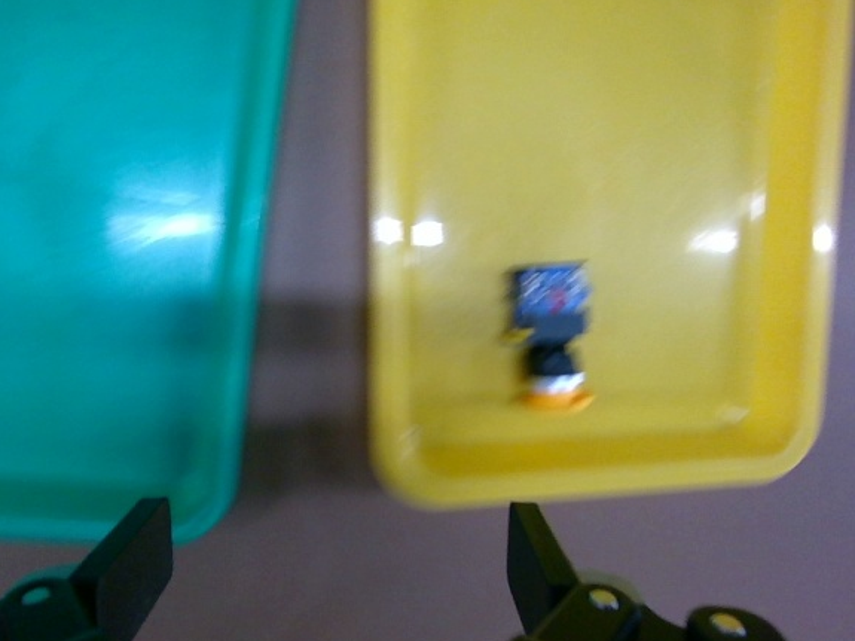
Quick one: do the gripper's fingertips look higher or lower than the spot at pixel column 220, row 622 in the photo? higher
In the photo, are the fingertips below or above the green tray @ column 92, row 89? below
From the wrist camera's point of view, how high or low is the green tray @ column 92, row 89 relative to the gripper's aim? up: 15.2cm
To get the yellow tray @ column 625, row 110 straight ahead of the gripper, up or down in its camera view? up
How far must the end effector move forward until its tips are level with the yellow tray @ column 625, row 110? roughly 18.1cm
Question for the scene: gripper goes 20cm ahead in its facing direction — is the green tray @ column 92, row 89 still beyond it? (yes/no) no
